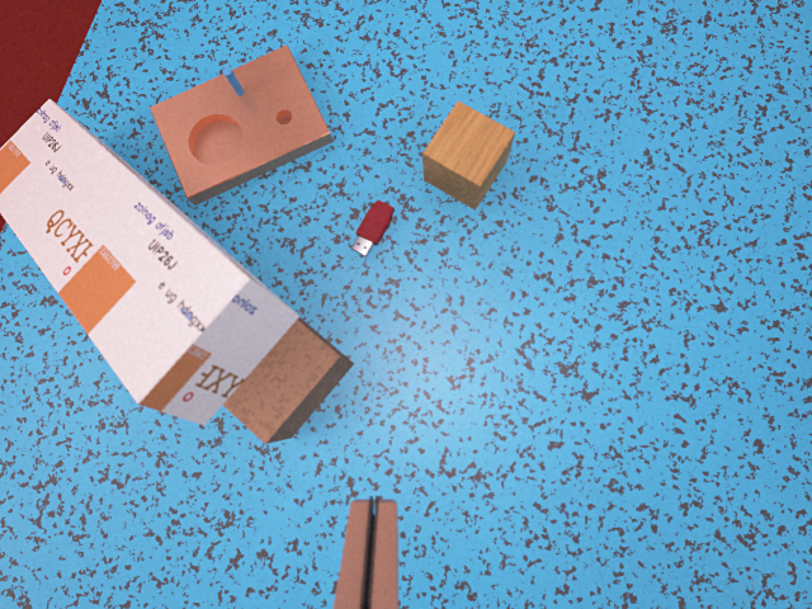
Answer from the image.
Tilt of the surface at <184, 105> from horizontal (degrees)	0°
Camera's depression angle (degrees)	79°
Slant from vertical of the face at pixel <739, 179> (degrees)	90°
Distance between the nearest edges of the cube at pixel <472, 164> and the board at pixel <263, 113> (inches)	2 in
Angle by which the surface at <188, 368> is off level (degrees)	68°
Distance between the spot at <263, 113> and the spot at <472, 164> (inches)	4 in
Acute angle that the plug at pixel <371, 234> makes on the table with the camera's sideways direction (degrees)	62°
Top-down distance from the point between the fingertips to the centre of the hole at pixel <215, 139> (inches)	7 in
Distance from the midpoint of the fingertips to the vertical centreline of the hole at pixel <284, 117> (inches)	7 in
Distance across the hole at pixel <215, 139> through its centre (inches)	1 in
